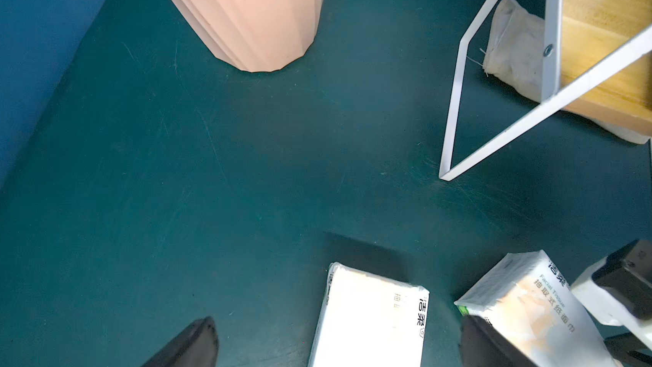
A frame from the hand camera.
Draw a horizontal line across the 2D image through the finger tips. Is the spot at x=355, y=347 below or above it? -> Below.
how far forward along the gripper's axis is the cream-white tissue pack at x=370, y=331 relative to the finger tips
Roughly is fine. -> 0.07 m.
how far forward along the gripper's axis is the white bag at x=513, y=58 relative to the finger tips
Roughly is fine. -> 0.30 m.
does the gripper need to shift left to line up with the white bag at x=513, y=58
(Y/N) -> N.
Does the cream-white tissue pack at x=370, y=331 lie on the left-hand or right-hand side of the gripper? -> Right.
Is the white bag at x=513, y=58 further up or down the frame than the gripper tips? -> Up.
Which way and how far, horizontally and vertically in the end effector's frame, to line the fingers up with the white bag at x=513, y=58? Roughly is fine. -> 0.23 m right; 0.06 m up.
